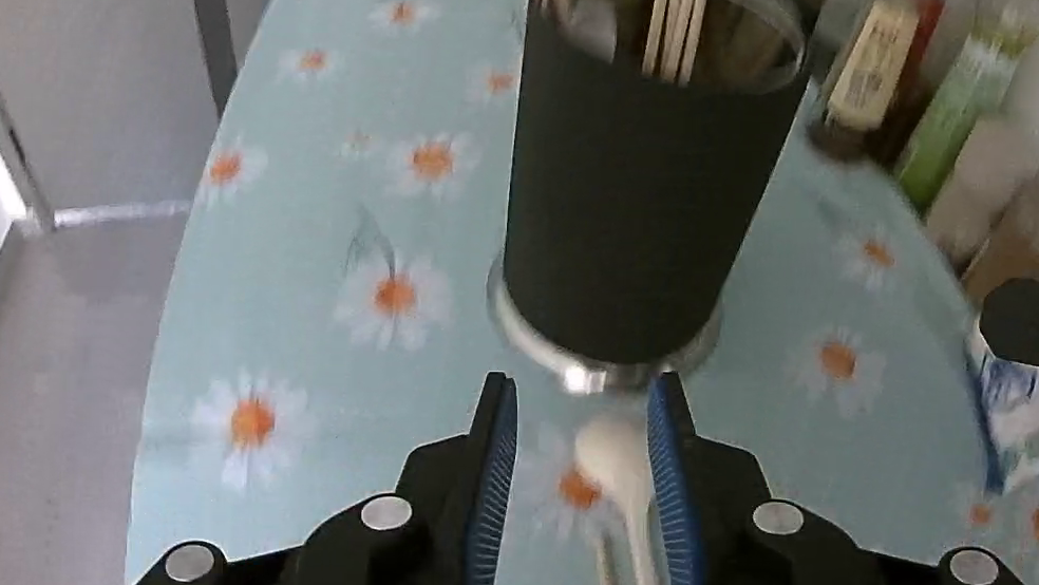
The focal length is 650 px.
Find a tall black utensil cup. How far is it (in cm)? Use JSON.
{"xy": [638, 181], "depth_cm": 21.9}
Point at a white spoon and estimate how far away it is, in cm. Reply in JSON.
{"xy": [615, 442], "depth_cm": 27.0}
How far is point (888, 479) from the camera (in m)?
0.280
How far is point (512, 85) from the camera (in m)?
0.470
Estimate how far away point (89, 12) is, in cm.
102.3
